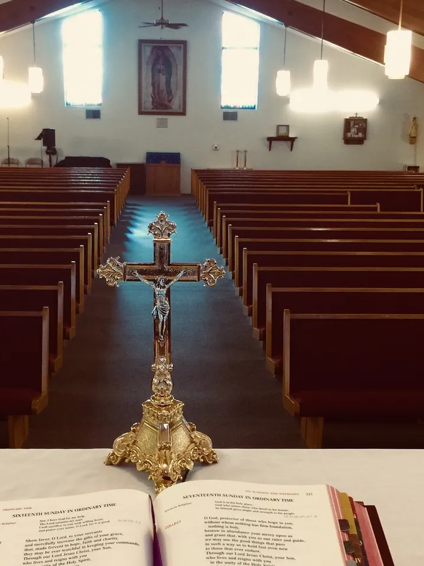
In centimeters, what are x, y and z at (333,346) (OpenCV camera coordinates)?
(46, 24, 283)

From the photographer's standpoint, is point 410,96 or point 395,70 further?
point 410,96

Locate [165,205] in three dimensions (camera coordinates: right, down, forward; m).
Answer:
(-0.85, -1.39, 13.64)

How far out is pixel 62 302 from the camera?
10.8ft

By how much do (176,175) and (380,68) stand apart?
4767mm

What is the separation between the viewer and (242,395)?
3.76 metres

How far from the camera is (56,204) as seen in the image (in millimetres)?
6464

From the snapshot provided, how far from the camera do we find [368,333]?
9.27ft

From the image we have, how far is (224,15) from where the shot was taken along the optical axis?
1622 centimetres

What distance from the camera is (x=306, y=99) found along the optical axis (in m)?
16.4

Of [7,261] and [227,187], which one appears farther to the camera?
[227,187]

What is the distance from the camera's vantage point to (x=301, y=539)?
86 cm

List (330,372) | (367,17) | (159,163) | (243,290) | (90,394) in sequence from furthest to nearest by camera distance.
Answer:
(159,163) → (367,17) → (243,290) → (90,394) → (330,372)

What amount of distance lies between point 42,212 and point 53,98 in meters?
11.3

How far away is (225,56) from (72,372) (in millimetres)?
13428

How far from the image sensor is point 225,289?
6.28m

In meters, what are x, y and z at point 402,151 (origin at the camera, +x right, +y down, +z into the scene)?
(4.10, -2.81, 16.51)

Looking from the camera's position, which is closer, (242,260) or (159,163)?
(242,260)

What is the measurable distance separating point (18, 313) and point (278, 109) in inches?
567

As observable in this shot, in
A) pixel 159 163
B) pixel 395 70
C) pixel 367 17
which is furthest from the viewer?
pixel 159 163

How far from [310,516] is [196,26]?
642 inches

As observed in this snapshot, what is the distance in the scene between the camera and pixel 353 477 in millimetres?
1165

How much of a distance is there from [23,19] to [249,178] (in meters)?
5.51
